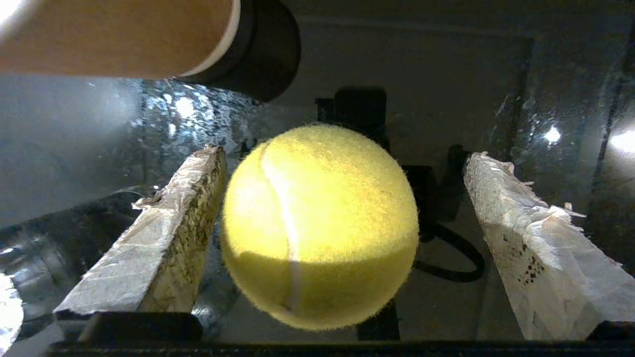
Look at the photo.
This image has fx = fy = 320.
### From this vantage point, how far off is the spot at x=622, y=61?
16.7 cm

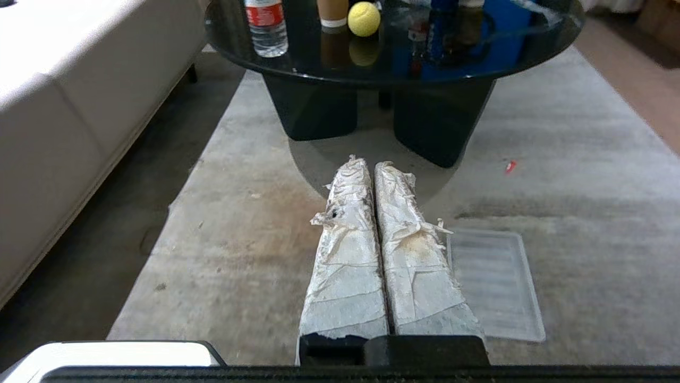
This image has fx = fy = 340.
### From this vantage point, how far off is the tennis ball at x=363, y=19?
68.0 cm

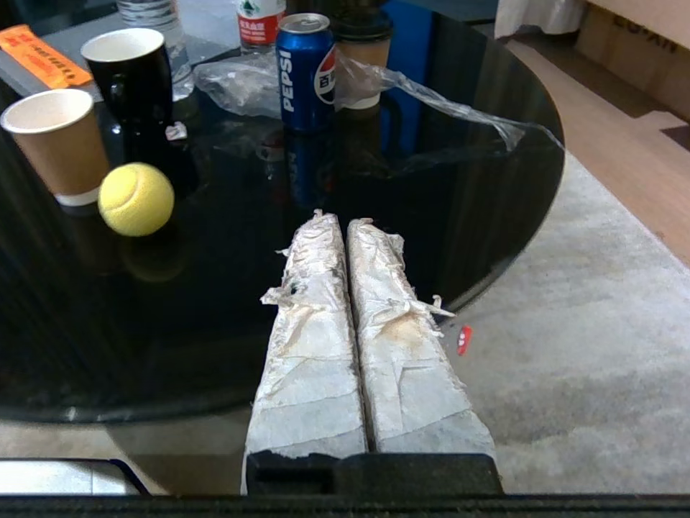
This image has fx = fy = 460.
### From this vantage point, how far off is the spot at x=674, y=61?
141.2 cm

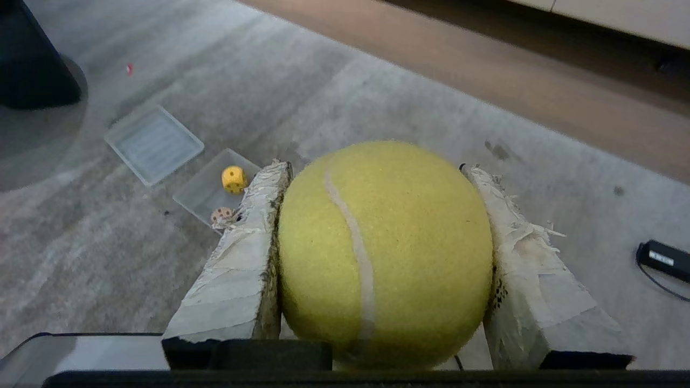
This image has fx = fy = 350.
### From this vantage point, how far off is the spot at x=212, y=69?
117.5 cm

